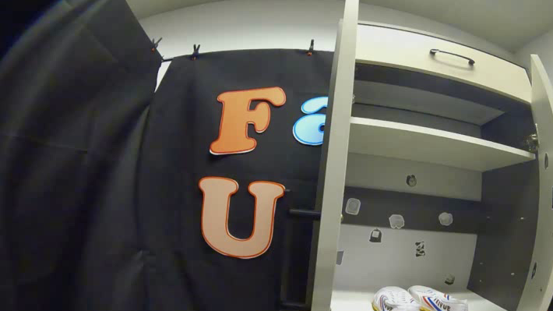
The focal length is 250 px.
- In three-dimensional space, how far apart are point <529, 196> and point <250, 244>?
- around 0.862 m
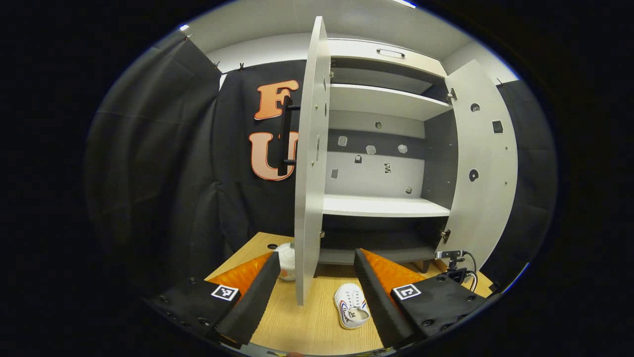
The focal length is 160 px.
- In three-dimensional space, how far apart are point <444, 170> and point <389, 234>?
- around 0.414 m
